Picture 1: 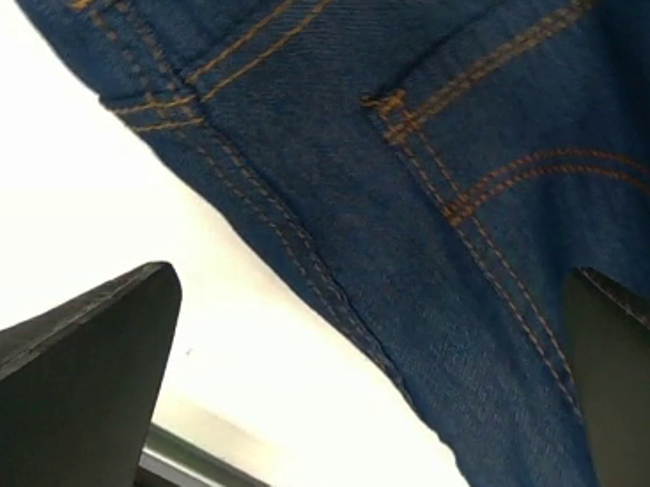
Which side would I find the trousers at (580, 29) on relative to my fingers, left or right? right
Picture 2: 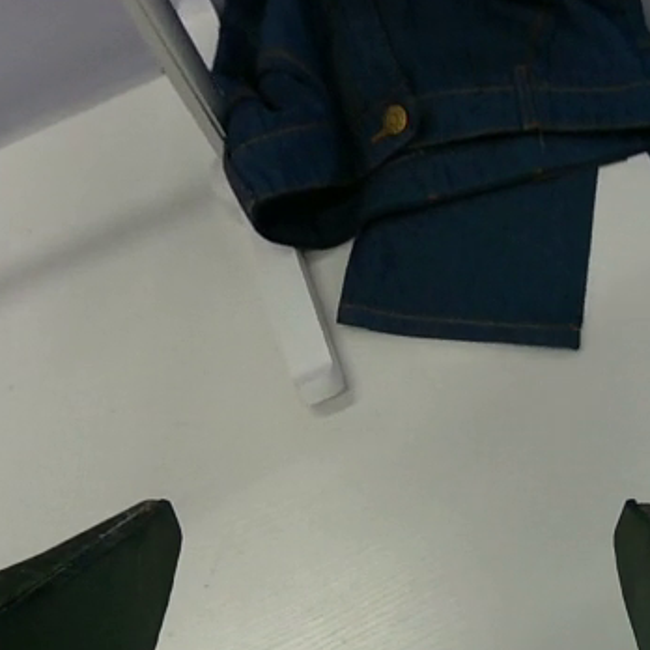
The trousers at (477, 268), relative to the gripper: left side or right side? right
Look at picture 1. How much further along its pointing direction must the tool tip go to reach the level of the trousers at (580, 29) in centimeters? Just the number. 8.1
